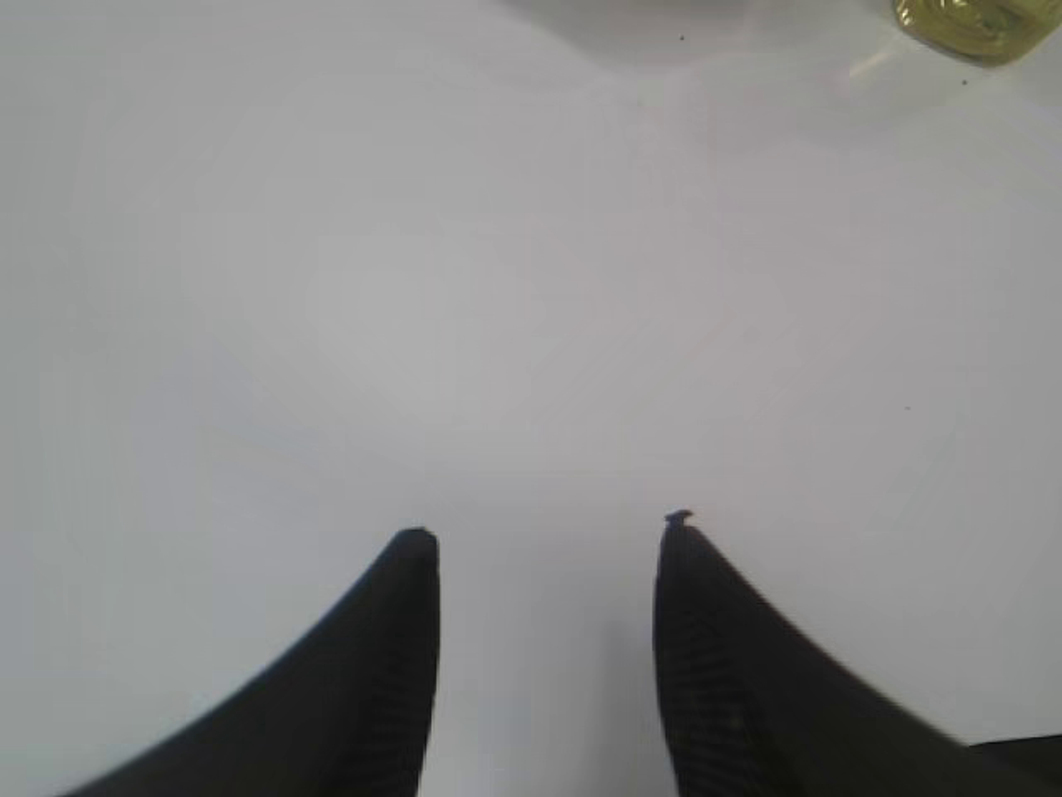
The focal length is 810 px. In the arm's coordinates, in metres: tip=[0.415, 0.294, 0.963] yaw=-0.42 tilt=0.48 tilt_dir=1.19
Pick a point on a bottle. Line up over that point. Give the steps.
Bottle: pixel (989, 32)
Spot straight below the gripper: (549, 511)
Gap right in the image ≈ 0.171 m
Gap up in the image ≈ 0.187 m
Image right, in the arm's axes = (cos(yaw), sin(yaw)) = (cos(-0.42), sin(-0.42)) = (0.913, -0.408)
Image up, in the arm's axes = (-sin(yaw), cos(yaw)) = (0.408, 0.913)
Move = gap right × image right + gap up × image up = 0.171 × (0.913, -0.408) + 0.187 × (0.408, 0.913) = (0.232, 0.101) m
Goal = tip + move = (0.415, 0.294) + (0.232, 0.101) = (0.647, 0.395) m
Distance to move = √(0.232² + 0.101²) = 0.253 m
Lined up to begin with (within 0.02 m)? 0.253 ≥ 0.02, so no
